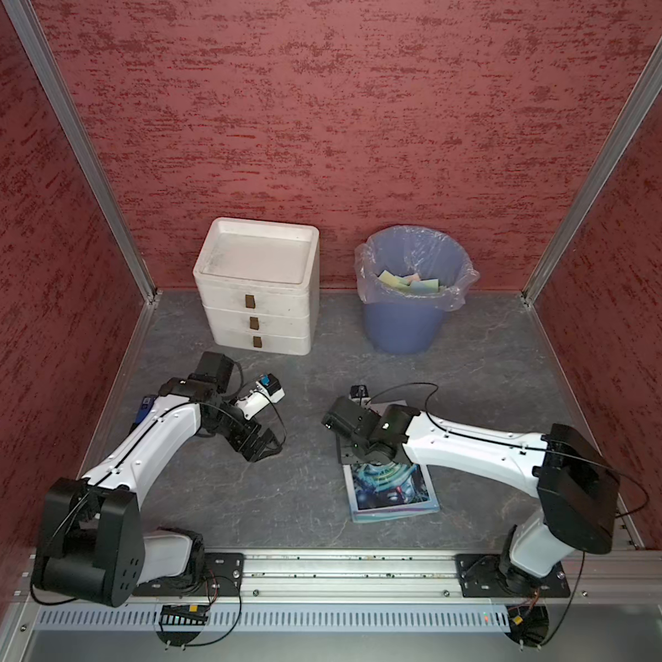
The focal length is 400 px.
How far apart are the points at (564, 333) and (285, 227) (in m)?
0.816
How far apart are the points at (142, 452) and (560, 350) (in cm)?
110.8
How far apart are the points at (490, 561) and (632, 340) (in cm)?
55.8
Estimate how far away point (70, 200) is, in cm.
89.4
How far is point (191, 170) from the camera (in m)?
0.960
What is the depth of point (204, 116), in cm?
86.7
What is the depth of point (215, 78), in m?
0.805
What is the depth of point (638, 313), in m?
0.855
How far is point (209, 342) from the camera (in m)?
1.104
